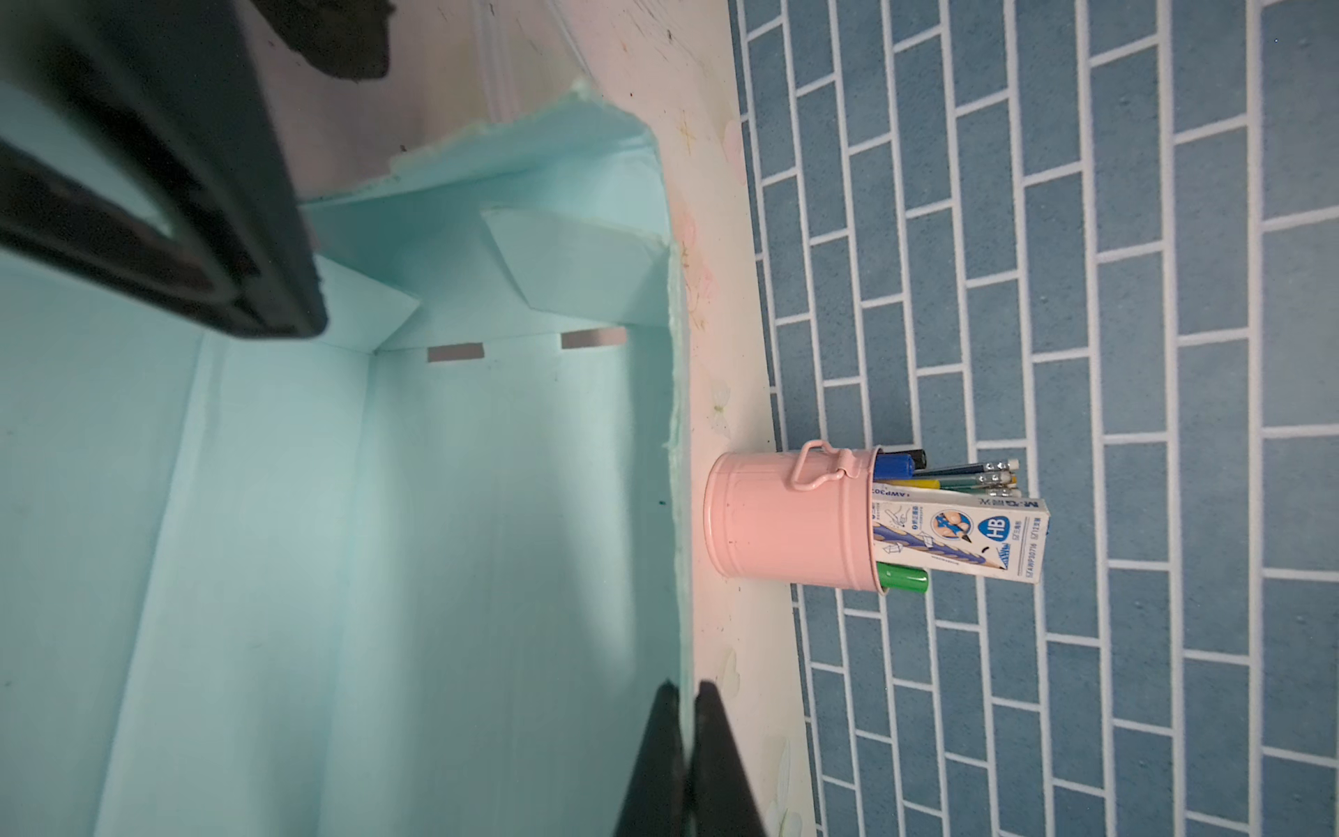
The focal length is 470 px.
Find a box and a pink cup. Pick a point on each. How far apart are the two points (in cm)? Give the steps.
Box: pixel (936, 530), depth ≈ 31.1 cm
Pink cup: pixel (788, 503), depth ≈ 32.1 cm
Gap in the image plane ≈ 9.6 cm
Depth gap = 32.1 − 31.1 = 1.0 cm
Straight-line distance = √(gap in the image plane² + depth gap²) = √(9.6² + 1.0²) = 9.7 cm
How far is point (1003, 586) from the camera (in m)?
0.420
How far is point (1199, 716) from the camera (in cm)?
36.7
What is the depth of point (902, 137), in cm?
41.0
